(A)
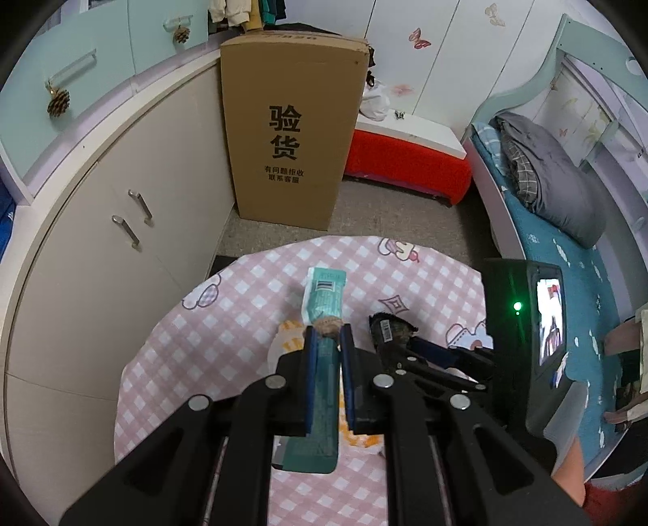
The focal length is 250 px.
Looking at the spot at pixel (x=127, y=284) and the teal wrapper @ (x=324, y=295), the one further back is the spot at pixel (x=127, y=284).
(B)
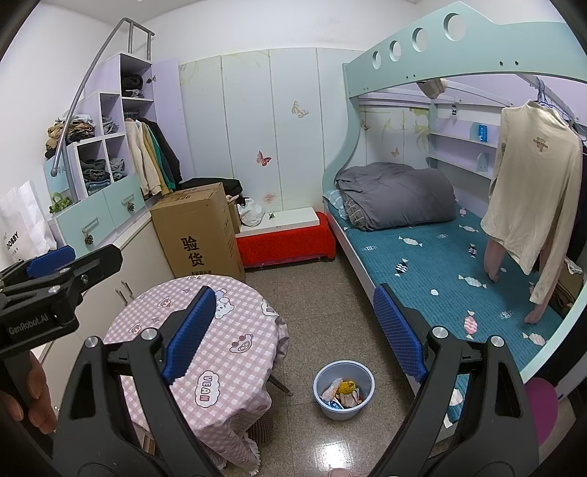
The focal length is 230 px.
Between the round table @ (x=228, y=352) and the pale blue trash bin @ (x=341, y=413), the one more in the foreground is the round table.
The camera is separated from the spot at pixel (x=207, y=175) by one hundred eighty-four centimetres.
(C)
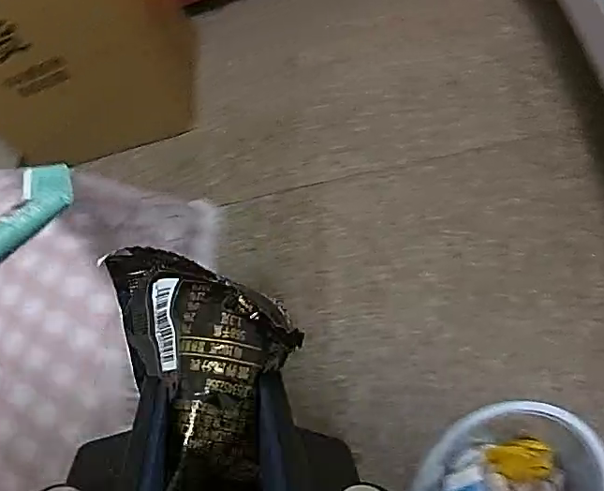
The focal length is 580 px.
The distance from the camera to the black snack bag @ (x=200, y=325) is twelve centimetres.
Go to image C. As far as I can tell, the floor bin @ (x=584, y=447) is sixty centimetres from the camera.
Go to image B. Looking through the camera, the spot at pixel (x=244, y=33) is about one hundred thirty-five centimetres away.
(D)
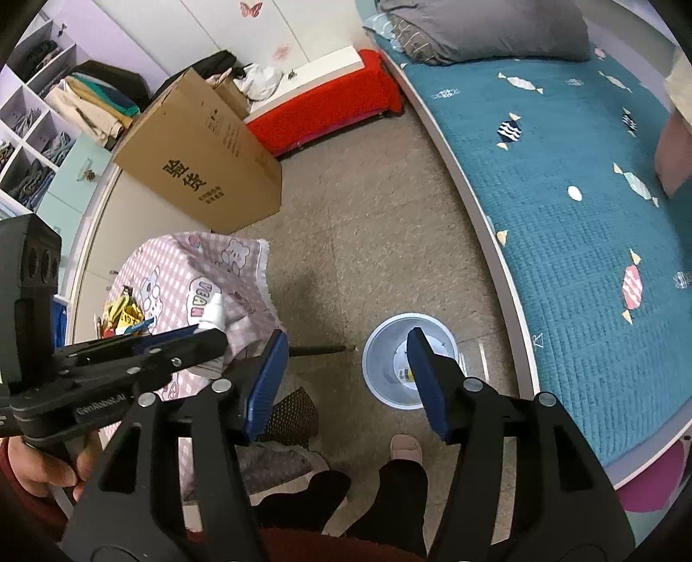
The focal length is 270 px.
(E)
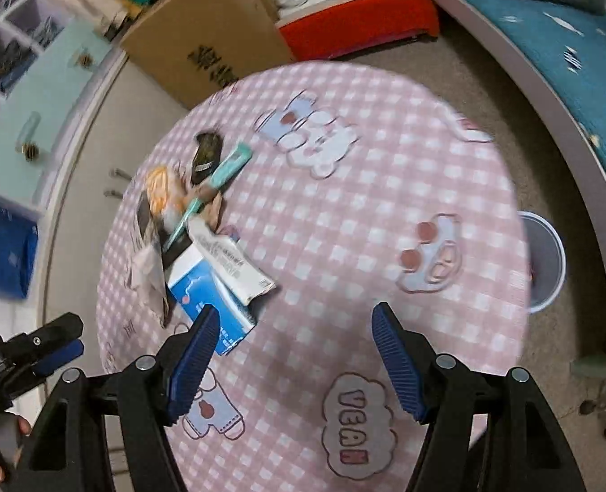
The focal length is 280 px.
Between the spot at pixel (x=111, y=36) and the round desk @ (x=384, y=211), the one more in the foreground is the round desk @ (x=384, y=211).
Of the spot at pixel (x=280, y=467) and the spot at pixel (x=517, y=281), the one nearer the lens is the spot at pixel (x=517, y=281).
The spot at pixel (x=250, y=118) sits thirty-two centimetres from the camera.
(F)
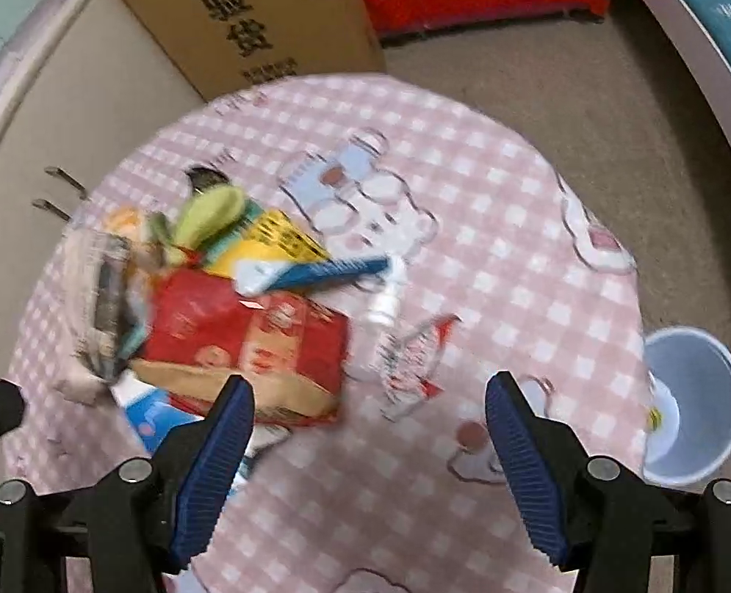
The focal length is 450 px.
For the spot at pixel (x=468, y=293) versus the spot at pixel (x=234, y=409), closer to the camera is the spot at pixel (x=234, y=409).
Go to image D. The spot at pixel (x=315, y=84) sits one hundred eight centimetres from the camera.
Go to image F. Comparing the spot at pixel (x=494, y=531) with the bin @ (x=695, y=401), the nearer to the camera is the spot at pixel (x=494, y=531).
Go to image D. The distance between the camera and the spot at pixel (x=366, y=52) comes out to one hundred nine centimetres.
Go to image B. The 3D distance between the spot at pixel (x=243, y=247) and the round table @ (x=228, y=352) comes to one hundred thirty-two centimetres.
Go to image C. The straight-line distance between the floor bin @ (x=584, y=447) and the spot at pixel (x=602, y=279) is thirty-eight centimetres.
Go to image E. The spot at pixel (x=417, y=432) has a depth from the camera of sixteen centimetres.
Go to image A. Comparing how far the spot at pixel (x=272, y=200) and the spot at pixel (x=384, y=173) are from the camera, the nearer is the spot at pixel (x=272, y=200).
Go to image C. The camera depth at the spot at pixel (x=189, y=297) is twelve centimetres.
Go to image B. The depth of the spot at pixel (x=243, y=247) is one hundred seventy-five centimetres.
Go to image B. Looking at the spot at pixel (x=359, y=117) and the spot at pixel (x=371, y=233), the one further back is the spot at pixel (x=359, y=117).
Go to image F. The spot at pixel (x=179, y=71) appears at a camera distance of one hundred one centimetres.
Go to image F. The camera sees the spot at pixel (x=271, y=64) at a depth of ninety-nine centimetres.
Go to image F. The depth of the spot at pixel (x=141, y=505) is seven centimetres.
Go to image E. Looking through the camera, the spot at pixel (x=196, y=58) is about seventy-seven centimetres away.
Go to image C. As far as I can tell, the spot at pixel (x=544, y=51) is one hundred ten centimetres from the camera.
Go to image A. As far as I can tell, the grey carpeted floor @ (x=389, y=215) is one hundred twenty-eight centimetres from the camera.
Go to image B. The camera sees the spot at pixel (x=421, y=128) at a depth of one hundred eighty-two centimetres.
